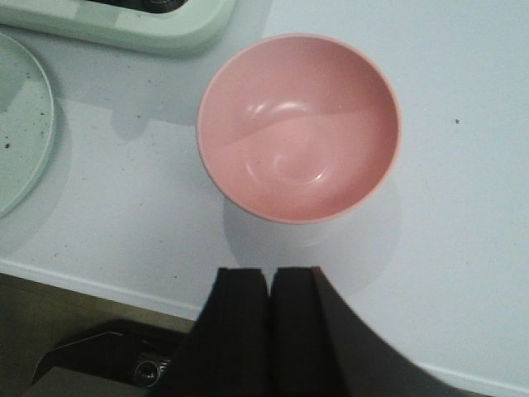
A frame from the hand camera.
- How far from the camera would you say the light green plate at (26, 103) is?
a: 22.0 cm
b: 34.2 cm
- b
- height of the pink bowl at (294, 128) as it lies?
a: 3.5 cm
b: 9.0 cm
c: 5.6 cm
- c
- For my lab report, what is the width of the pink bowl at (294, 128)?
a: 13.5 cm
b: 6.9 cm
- a
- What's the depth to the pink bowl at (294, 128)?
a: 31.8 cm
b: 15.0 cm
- a
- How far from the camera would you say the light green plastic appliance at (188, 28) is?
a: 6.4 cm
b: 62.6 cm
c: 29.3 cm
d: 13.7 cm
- c
